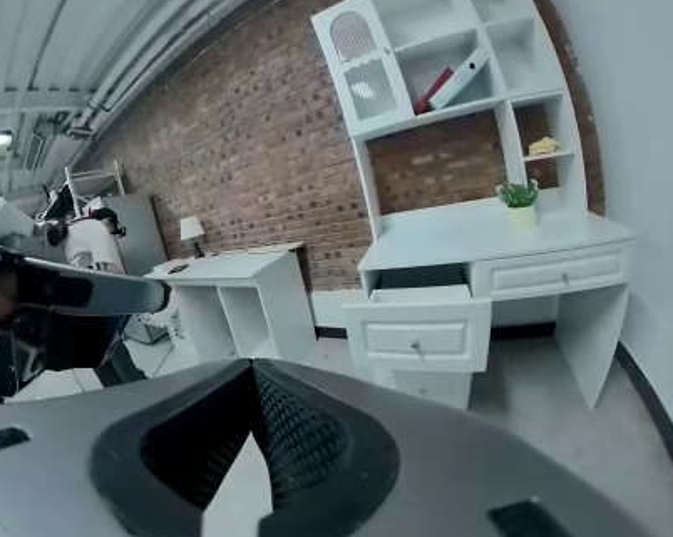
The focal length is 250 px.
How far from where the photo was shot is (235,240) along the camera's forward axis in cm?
191.8

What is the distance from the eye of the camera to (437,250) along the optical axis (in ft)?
3.129

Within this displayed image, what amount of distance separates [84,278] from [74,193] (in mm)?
2871

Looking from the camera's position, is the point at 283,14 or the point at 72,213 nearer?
the point at 283,14

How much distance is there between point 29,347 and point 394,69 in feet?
4.424

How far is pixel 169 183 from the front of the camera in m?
1.926

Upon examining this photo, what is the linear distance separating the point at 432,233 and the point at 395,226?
294 millimetres

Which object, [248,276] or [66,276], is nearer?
[66,276]

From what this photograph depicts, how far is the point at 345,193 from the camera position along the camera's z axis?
1.537 m

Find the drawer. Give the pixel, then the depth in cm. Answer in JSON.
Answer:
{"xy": [419, 322], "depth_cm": 69.1}

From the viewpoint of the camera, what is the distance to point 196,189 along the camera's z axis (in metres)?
1.859

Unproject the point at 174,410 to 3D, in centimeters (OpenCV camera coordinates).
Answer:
(-4.3, 4.3, 5.8)

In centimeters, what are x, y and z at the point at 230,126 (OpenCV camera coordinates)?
(-73.5, -105.7, 156.4)

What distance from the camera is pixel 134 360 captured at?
67.29 inches

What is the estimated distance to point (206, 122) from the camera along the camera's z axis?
159.9 cm

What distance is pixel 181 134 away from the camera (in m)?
1.697

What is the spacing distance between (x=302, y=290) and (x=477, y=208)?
1.127 meters

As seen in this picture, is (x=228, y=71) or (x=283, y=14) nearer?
(x=283, y=14)
